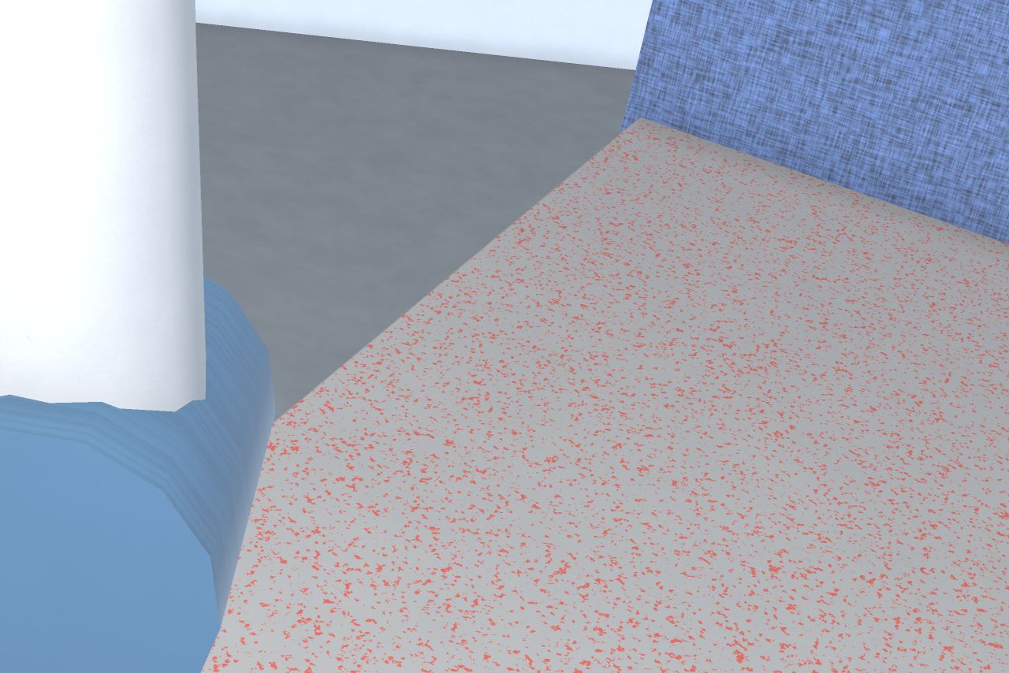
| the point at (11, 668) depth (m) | 0.498 |
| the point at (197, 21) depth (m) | 3.175 |
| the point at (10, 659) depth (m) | 0.497 |
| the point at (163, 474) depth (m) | 0.476 |
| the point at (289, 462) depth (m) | 0.871 |
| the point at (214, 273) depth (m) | 2.421 |
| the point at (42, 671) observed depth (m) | 0.498 |
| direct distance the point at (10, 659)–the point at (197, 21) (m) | 2.775 |
